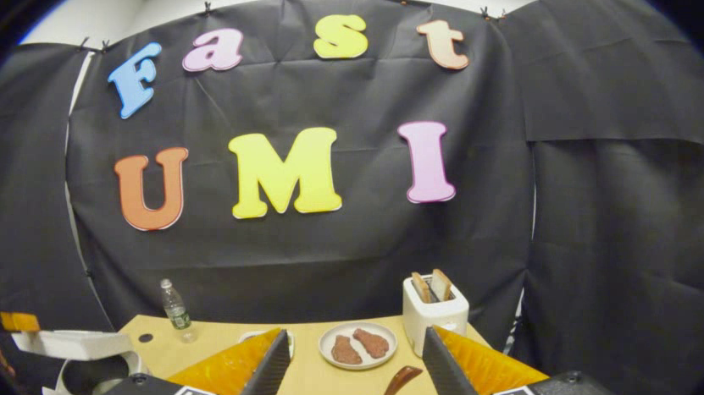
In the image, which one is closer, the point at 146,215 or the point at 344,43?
the point at 146,215

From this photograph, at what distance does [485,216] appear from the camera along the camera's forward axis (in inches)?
35.52

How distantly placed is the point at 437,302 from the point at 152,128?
109.9cm

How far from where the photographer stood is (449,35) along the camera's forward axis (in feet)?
3.082

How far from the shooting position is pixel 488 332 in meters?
0.899

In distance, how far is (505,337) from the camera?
91.0cm

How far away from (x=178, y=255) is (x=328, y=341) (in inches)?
23.89

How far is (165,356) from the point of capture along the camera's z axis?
497 millimetres

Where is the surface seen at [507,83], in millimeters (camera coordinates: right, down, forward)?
(660, -584, 936)

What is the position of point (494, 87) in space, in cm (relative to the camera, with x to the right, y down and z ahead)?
(58.5, -54.3, 94.1)

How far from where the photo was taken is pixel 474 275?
0.893 meters

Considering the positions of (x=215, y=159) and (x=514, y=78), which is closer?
(x=215, y=159)

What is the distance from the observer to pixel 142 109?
2.432 ft

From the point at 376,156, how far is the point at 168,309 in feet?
2.729

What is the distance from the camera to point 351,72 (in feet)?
2.917

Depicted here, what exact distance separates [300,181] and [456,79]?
0.747 meters

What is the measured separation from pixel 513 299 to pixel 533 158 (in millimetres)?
667

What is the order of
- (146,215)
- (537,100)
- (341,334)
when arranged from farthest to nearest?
(537,100) → (146,215) → (341,334)

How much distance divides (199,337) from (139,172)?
2.200ft

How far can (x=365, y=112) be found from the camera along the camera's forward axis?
89.0 centimetres

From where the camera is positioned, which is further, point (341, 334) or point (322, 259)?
point (322, 259)

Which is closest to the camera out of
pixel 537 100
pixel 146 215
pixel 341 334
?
pixel 341 334

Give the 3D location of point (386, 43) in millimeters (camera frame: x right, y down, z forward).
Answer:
(132, -698, 908)
